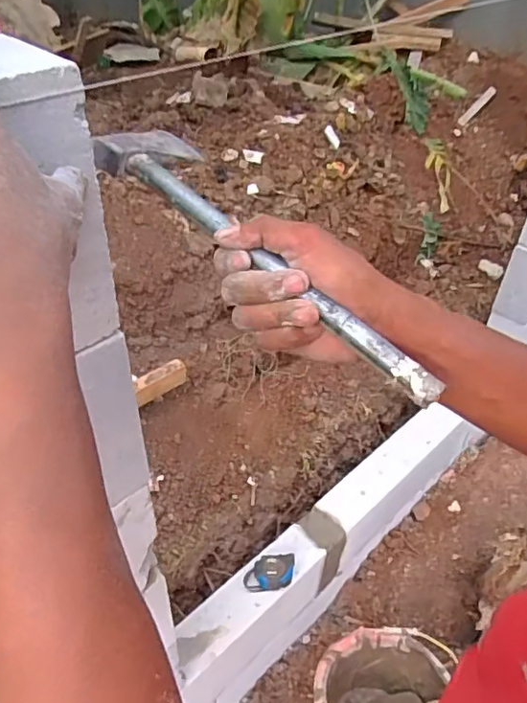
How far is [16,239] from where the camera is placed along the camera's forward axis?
9.79 inches

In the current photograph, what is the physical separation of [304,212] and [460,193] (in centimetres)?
98.7

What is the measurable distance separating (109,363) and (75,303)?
0.228 ft

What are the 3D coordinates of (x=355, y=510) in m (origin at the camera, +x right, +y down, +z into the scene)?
(0.208, 0.360, 1.263)

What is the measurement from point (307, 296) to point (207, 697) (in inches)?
43.36

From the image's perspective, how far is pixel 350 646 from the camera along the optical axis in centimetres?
119.1

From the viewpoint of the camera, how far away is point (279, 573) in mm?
1108

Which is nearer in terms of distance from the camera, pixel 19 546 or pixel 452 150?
pixel 19 546

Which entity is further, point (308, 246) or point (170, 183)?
point (170, 183)

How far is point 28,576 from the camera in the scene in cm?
21.5

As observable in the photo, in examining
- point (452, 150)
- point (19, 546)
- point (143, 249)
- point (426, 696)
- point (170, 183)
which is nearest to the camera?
point (19, 546)

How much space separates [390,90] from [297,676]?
2.303 meters

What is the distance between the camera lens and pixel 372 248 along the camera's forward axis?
6.862 feet

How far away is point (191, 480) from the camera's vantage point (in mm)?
1528

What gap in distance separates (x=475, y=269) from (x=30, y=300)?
7.840 ft

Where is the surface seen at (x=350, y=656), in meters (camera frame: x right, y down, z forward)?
(0.186, 0.658, 1.189)

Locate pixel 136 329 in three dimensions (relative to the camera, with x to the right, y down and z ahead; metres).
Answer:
(-0.355, -0.057, 1.573)

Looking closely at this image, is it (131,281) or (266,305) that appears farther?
(131,281)

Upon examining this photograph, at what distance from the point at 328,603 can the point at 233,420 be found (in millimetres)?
562

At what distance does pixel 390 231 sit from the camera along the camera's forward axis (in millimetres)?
2201

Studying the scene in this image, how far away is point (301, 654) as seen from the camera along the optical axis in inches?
52.49

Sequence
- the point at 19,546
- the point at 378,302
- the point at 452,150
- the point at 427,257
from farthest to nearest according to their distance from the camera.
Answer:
the point at 452,150
the point at 427,257
the point at 378,302
the point at 19,546

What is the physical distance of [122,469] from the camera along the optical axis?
1.800ft
